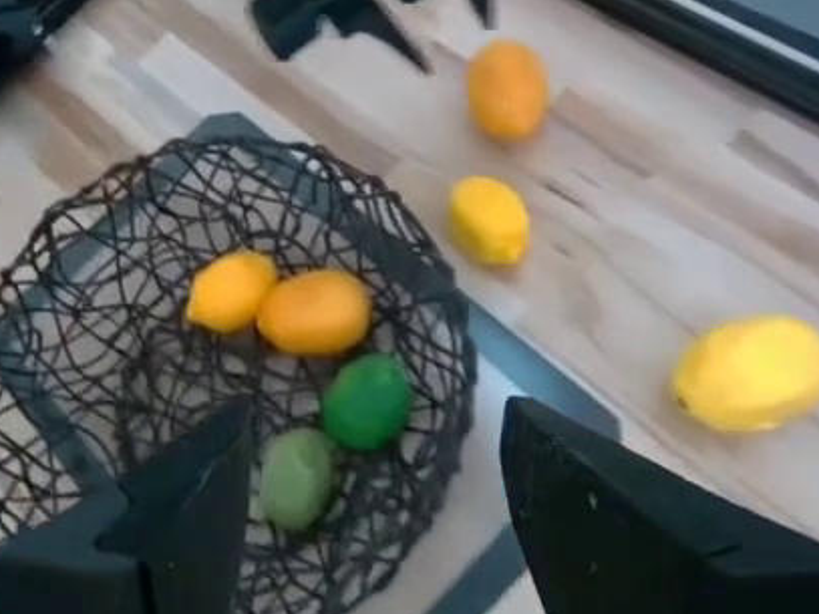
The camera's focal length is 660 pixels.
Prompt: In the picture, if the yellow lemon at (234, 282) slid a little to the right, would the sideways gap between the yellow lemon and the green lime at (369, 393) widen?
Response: no

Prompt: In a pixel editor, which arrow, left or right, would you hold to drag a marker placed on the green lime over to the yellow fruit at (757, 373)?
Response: right

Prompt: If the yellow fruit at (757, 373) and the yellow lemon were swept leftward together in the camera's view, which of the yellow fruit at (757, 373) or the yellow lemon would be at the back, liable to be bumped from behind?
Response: the yellow fruit

